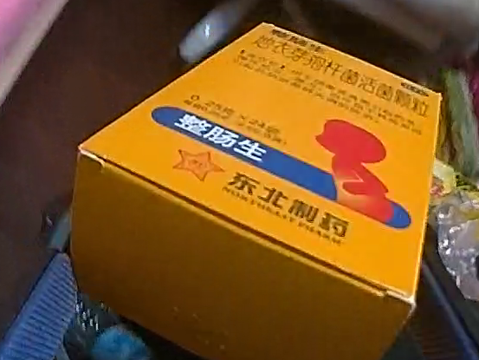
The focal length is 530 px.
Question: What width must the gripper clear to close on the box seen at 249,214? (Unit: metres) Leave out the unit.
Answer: 0.068

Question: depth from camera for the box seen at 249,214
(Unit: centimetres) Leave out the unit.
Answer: 9.6

